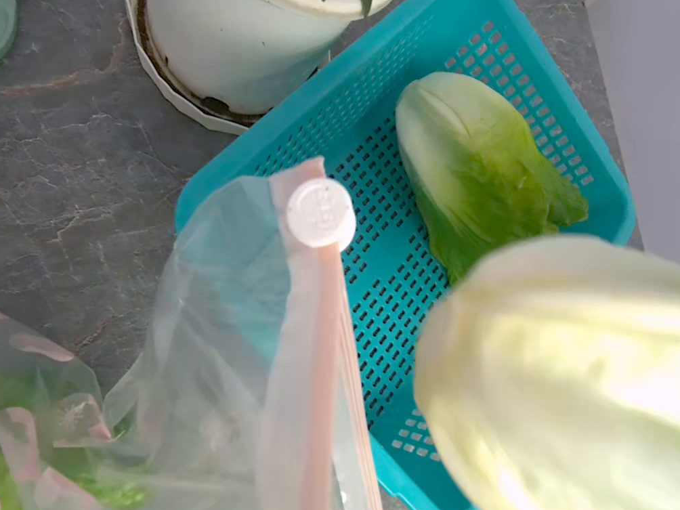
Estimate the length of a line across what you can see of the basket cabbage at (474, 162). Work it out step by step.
Physical size ≈ 10.0 cm
Edge pixels: (413, 192), (532, 135)
Size in pixels = √((532 − 413)² + (192 − 135)²) = 132 px
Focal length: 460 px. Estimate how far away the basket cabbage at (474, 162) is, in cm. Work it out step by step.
Distance from the camera = focal length × physical size / size in pixels = 460 × 10.0 / 132 = 34.8 cm
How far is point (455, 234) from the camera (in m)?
0.375
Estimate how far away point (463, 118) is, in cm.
35.7
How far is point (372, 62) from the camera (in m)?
0.314
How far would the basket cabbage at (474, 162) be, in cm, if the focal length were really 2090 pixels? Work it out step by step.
Distance from the camera = focal length × physical size / size in pixels = 2090 × 10.0 / 132 = 158.3 cm
